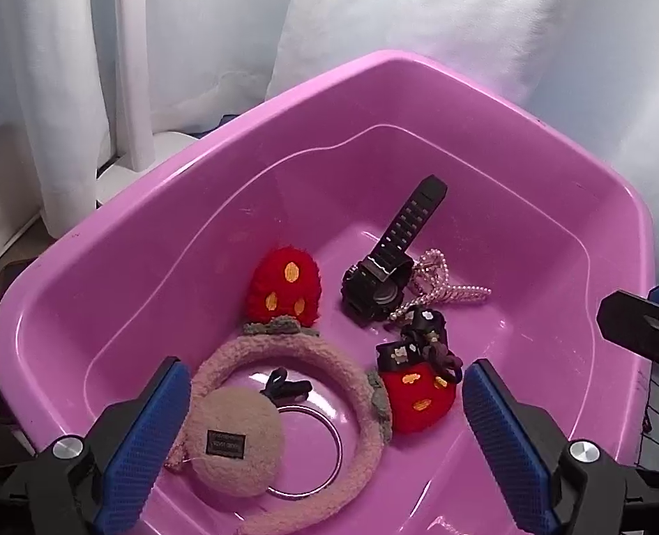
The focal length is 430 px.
The pearl hair clip at pixel column 443, row 278 is at a depth of 38.3 cm.
From the lens, the black watch at pixel column 383, row 265 is about 33.0 cm away.
The distance between the lens and the beige fuzzy puff at pixel column 233, row 447 is 24.9 cm.
In the comparison between the pink plastic tub at pixel column 620, row 203 and the surface at column 253, row 150, the closer to the camera is the surface at column 253, row 150.
The distance of the beige fuzzy puff at pixel column 233, row 447 from the pink plastic tub at pixel column 620, row 203 is about 32.4 cm.
Measured point to point, the surface at column 527, row 379 and the pearl hair clip at pixel column 443, row 278 are 12.6 cm apart.
The fuzzy pink headband at pixel column 362, row 454 has a depth from the camera of 28.1 cm.
The black watch at pixel column 383, row 265 and the surface at column 579, row 43 are 26.0 cm apart.
